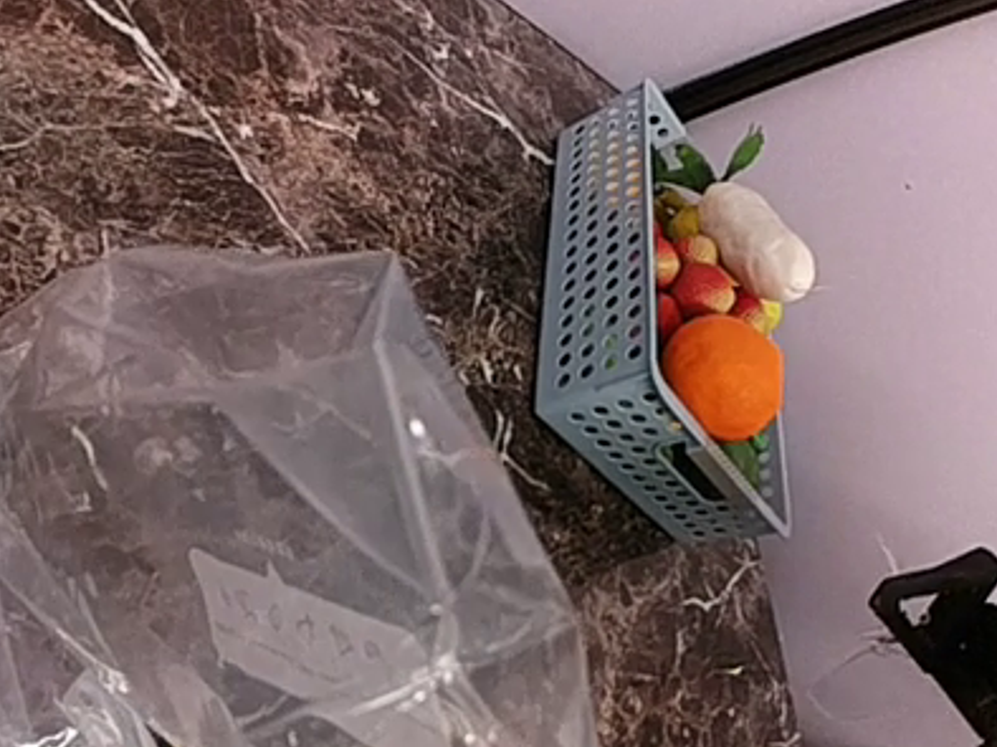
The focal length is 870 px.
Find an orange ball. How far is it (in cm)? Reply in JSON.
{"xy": [724, 376], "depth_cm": 46.9}
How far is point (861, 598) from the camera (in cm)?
82.7
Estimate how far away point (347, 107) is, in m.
0.40
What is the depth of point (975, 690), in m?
0.38
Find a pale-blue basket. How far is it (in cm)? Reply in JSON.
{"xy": [603, 325], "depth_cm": 48.4}
